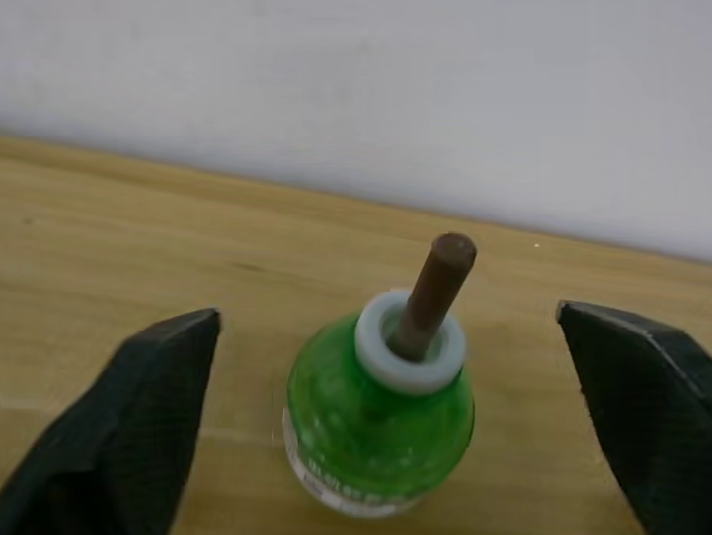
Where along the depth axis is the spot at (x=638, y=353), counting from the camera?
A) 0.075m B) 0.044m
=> A) 0.075m
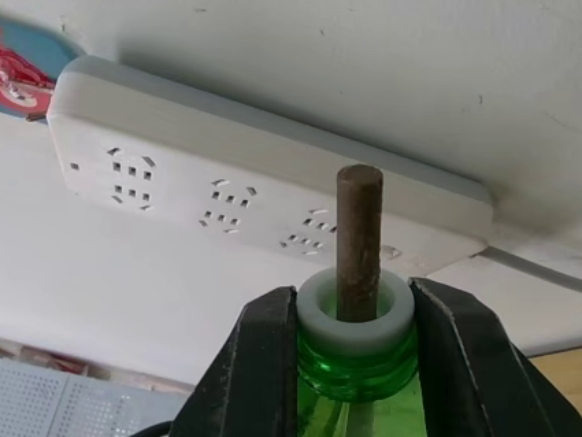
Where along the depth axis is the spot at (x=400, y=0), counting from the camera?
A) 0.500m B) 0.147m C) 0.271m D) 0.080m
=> B) 0.147m
